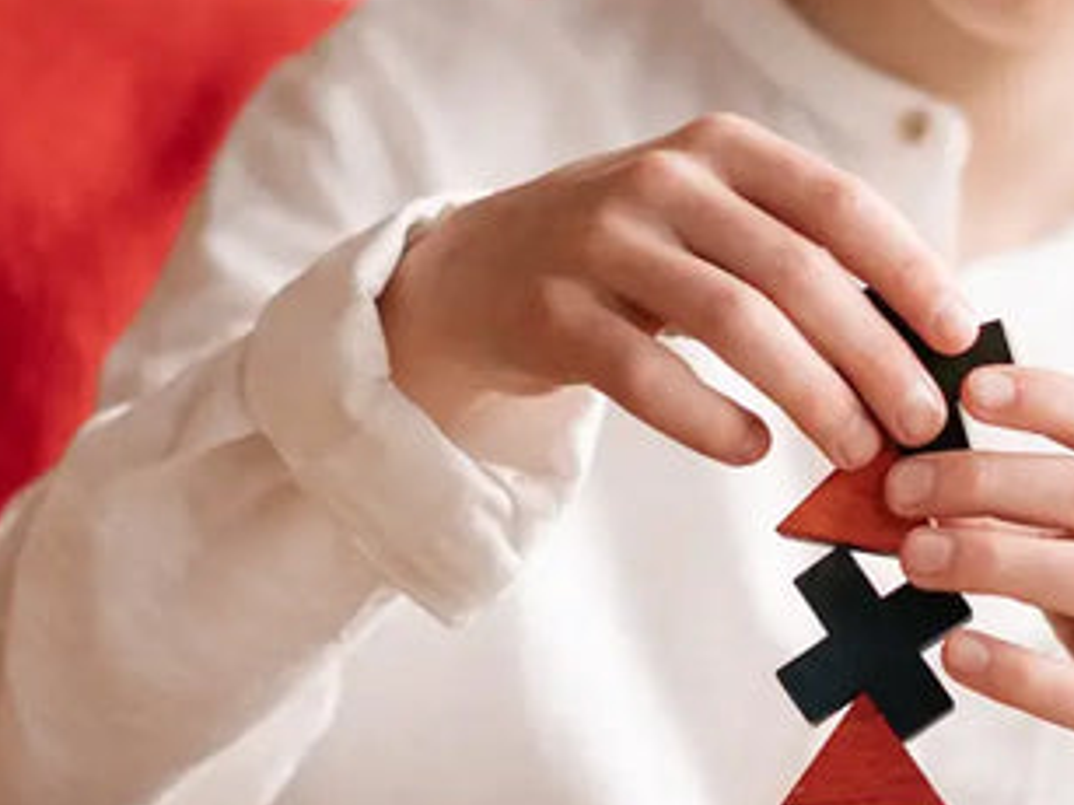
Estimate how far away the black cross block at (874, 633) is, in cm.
94.5
